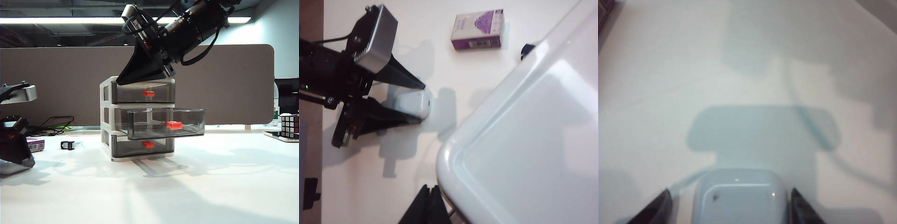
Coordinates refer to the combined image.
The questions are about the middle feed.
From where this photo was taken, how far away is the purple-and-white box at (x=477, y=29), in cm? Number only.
31.5

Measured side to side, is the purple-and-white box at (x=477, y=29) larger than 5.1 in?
No.

